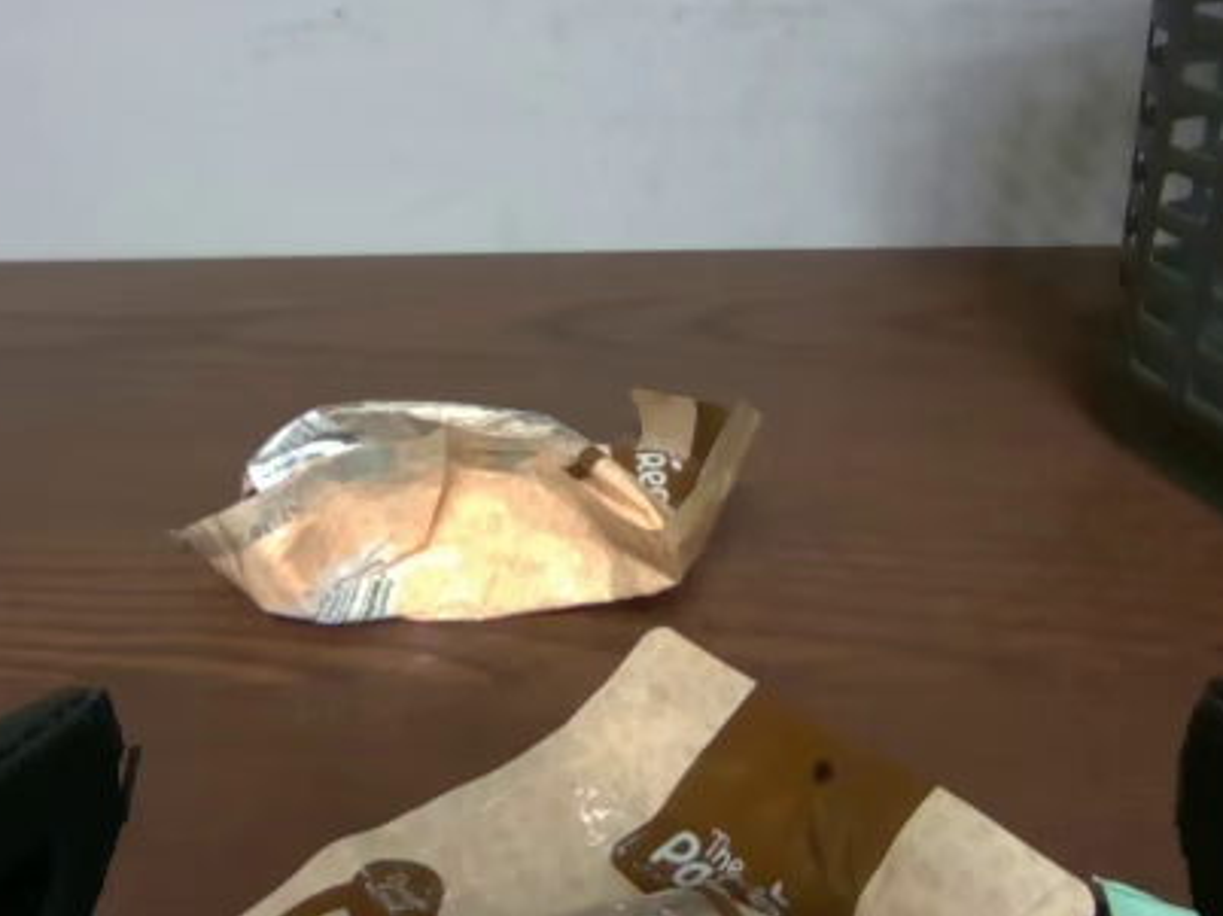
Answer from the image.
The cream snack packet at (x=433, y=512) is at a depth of 344 mm.
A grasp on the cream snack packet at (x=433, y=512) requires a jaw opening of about 76 mm.
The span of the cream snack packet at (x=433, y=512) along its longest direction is 175 mm.
